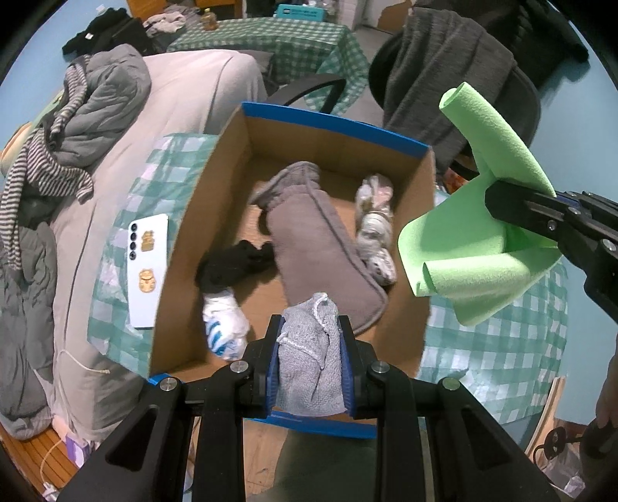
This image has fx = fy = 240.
1. Verify: the spot at pixel <162, 399> has smaller depth from the camera than the spot at pixel <277, 193>. Write 1 for yes and 0 for no.
1
2. Determine the distance from the spot at pixel <367, 229> to the spot at pixel <398, 265>. Report lengths in cm.
5.6
3. What's the length of the vector from the spot at pixel <277, 193> to the spot at pixel <454, 178>? Report lengths in cm.
87.1
4. From the camera, how far is the spot at pixel <367, 229>? Report lengths in cm.
25.7
5. Does the spot at pixel <454, 178> lie beyond 50 centimeters of the camera? Write 1 for yes and 0 for no.
1
6. Which would the camera see as farther away: the spot at pixel <264, 240> or the spot at pixel <480, 300>?
spot at pixel <264, 240>
7. What's the z-distance of the spot at pixel <398, 265> from the camera? Report lengths in cm.
26.3
8. I want to know how far the spot at pixel <162, 399> is from the spot at pixel <264, 240>. Report lengths in cm.
25.6
